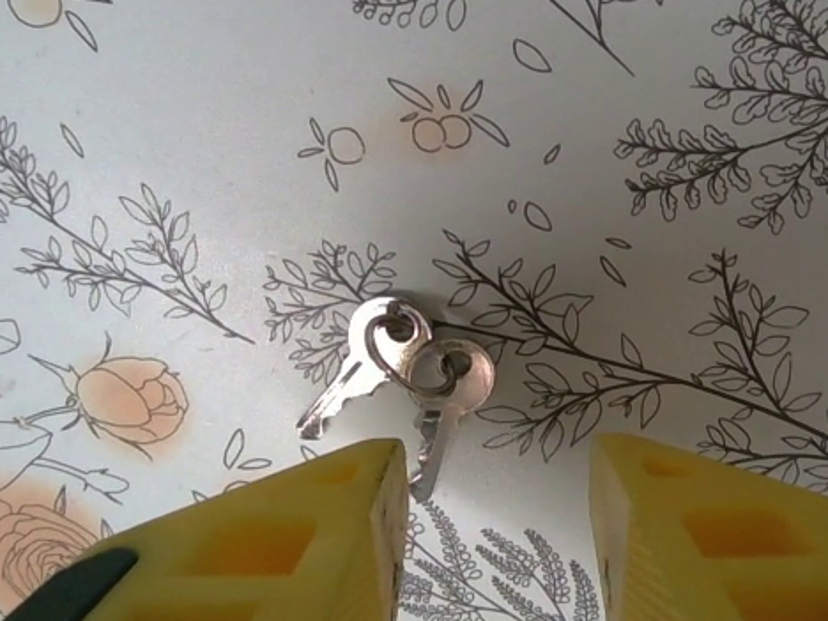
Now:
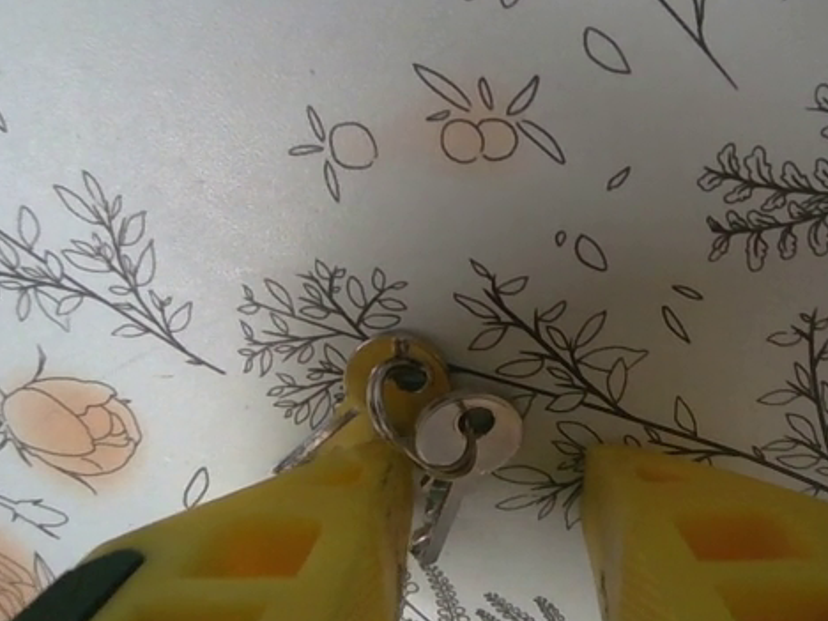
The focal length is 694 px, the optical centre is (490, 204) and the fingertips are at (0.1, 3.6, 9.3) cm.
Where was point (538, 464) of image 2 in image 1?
[515, 403]
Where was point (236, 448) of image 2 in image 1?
[265, 409]
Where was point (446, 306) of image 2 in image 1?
[427, 271]
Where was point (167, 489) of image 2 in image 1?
[209, 451]
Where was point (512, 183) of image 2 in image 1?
[469, 164]
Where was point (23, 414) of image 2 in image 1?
[93, 392]
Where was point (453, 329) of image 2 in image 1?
[434, 289]
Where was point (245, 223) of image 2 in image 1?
[265, 215]
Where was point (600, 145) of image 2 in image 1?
[535, 129]
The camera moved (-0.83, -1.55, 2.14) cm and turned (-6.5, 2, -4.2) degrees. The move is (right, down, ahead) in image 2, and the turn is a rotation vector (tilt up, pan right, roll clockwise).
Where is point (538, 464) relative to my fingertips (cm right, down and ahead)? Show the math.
Match in image 1: (515, 403)
Lens distortion: small
With the camera's turn undone = (515, 403) rotated by (6.5, -2, 4.2) degrees = (479, 321)
Disparity in y = 321 − 464 = -143 px
Pixels from centre = 321 − 204 = 117 px
Depth = (focal length × move down − pixels from centre × move ahead) ÷ disparity = (694 × (-1.55) − 117 × 2.14) ÷ (-143) = (-1075.7 − 250.38) ÷ (-143) = -1326.08 ÷ (-143) = 9.3 cm
Right of the camera = (x − centre x) × depth ÷ focal length = (538 − 490) × 9.3 ÷ 694 = 0.6 cm
Down from the camera = (y − centre y) × depth ÷ focal length = (464 − 204) × 9.3 ÷ 694 = 3.5 cm
Offset = (right, down, depth) − fingertips = (0.6, 3.5, 9.3) − (0.1, 3.6, 9.3) = (0.5, -0.1, 0.0) cm
Would the fingertips close on that exact spot? yes
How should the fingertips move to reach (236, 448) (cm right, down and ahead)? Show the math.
Match in image 1: (265, 409)
Lens distortion: small
With the camera's turn undone = (265, 409) rotated by (6.5, -2, 4.2) degrees = (233, 310)
Disparity in y = 310 − 448 = -138 px
Pixels from centre = 310 − 204 = 106 px
Depth = (focal length × move down − pixels from centre × move ahead) ÷ disparity = (694 × (-1.55) − 106 × 2.14) ÷ (-138) = (-1075.7 − 226.84) ÷ (-138) = -1302.54 ÷ (-138) = 9.4 cm
Right of the camera = (x − centre x) × depth ÷ focal length = (236 − 490) × 9.4 ÷ 694 = -3.4 cm
Down from the camera = (y − centre y) × depth ÷ focal length = (448 − 204) × 9.4 ÷ 694 = 3.3 cm
Offset = (right, down, depth) − fingertips = (-3.4, 3.3, 9.4) − (0.1, 3.6, 9.3) = (-3.5, -0.3, 0.1) cm
Would the fingertips close on that exact spot? maybe
